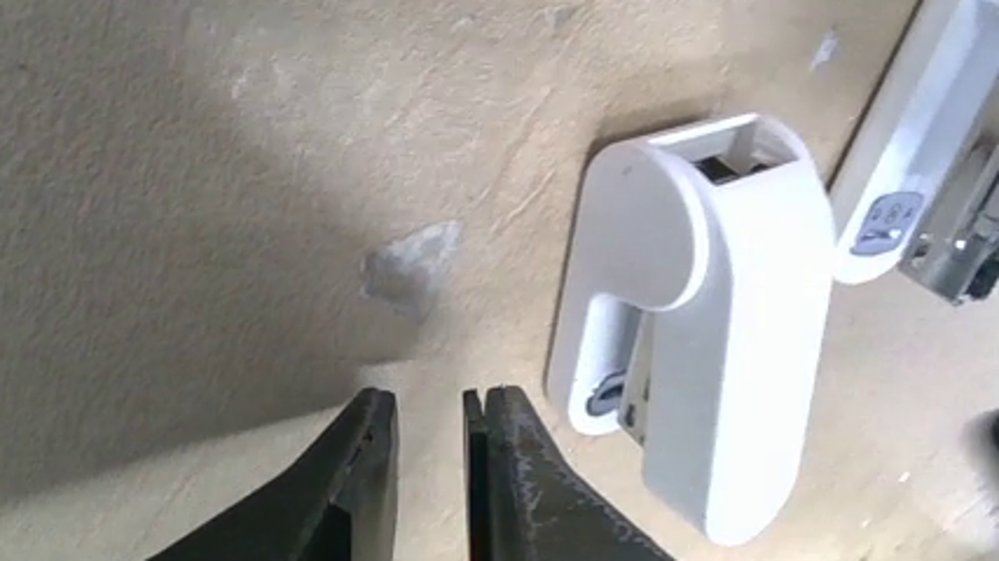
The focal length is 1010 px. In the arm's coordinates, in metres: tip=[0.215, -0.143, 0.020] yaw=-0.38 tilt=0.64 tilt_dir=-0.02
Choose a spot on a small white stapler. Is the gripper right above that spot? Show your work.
Small white stapler: at (700, 253)
Going straight down, the gripper lands at: (404, 362)
Error right in the picture: about 0.033 m
Error up in the picture: about 0.024 m
Picture right, in the arm's axes = (cos(yaw), sin(yaw)) = (cos(-0.38), sin(-0.38)) = (0.929, -0.371)
Picture up, in the arm's axes = (-sin(yaw), cos(yaw)) = (0.371, 0.929)
Move = error right * picture right + error up * picture up = 0.033 * (0.929, -0.371) + 0.024 * (0.371, 0.929) = (0.040, 0.010) m
New position = tip + move = (0.215, -0.143) + (0.040, 0.010) = (0.255, -0.133) m
Distance to move = sqrt(0.040^2 + 0.010^2) = 0.041 m
Lined up (within 0.02 m)? 0.041 >= 0.02, so no
